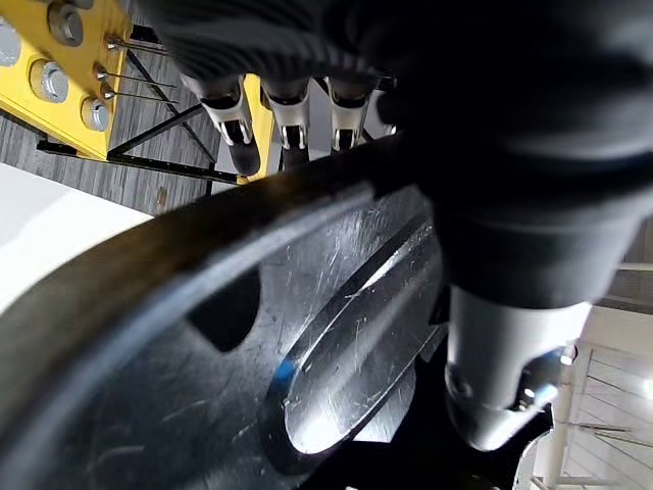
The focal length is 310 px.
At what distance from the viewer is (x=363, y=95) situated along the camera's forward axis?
5.25 inches

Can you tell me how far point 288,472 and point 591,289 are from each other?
0.456 feet

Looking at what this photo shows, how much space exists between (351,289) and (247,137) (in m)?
0.097

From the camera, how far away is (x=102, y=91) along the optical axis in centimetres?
82.1

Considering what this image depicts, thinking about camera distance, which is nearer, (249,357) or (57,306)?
(57,306)

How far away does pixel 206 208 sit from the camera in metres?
0.062

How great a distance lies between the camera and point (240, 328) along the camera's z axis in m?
0.073

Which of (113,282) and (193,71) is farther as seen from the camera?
(193,71)

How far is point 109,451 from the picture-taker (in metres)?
0.063

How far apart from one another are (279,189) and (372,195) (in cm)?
2.2

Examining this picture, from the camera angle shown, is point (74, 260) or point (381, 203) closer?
point (74, 260)

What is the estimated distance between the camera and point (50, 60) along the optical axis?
0.672 meters

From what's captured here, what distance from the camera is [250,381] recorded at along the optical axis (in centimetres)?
8.7

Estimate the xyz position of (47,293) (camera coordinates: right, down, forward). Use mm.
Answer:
(-49, 7, 52)

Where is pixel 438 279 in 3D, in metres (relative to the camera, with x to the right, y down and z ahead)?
(0.053, 0.014, 0.157)

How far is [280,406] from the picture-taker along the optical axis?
110mm

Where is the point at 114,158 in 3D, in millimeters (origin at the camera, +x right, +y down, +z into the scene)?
(-633, -269, 890)

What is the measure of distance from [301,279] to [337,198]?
0.091ft

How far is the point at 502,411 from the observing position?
84 mm
